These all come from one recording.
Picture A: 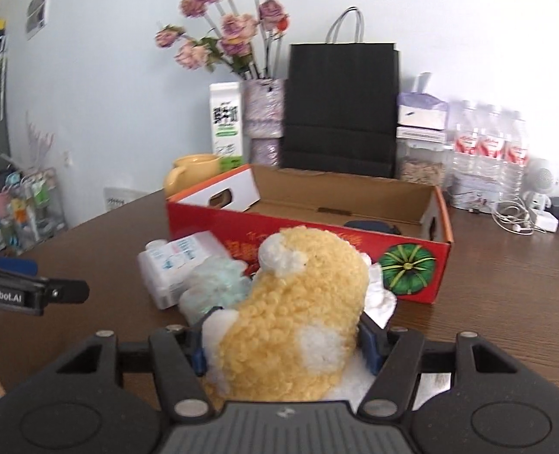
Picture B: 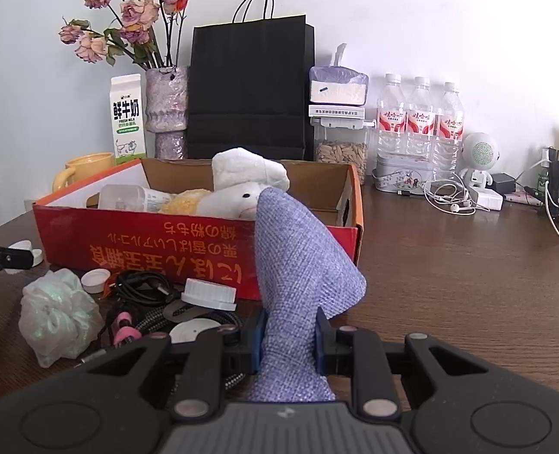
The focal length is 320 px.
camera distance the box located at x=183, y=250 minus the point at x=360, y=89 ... -27.1 cm
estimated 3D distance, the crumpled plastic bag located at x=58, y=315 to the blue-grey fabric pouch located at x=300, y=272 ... 15.2 cm
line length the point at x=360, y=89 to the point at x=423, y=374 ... 53.6 cm
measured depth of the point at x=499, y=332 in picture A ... 24.6 cm
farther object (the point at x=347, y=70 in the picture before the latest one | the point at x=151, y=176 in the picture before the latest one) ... The point at x=151, y=176 in the picture before the latest one
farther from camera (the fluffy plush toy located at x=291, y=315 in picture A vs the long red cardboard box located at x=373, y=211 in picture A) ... The long red cardboard box
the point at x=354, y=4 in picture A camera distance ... 63.7 cm
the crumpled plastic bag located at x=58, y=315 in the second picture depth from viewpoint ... 16.0 cm
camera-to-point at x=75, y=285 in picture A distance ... 20.4 cm
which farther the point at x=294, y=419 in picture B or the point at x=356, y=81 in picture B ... The point at x=356, y=81 in picture B
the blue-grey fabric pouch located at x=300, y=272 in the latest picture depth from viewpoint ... 13.8 cm
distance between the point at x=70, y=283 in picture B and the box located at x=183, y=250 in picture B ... 9.3 cm
